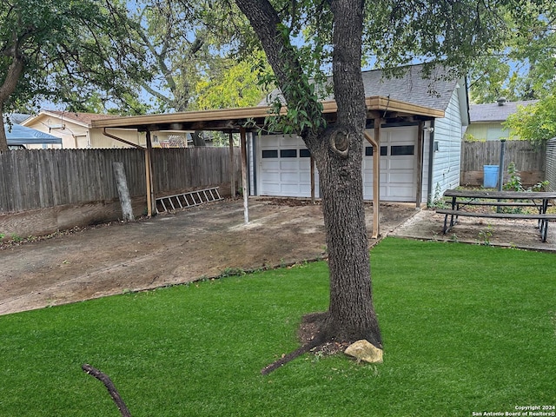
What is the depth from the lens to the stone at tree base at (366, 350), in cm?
283.8
